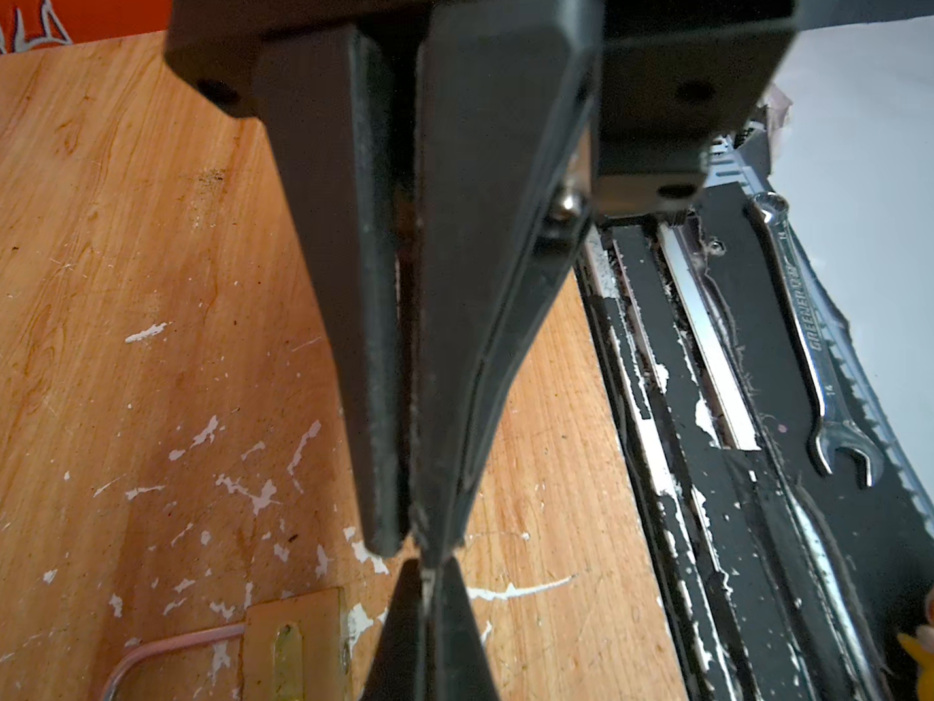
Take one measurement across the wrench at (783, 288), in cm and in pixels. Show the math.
Physical span ≈ 15.7 cm
Edges: (750, 199), (846, 452)
Span in the image = √((846 - 750)² + (452 - 199)²) = 271 px
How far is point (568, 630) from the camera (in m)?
0.201
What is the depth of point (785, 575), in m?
0.204
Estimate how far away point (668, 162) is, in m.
0.091
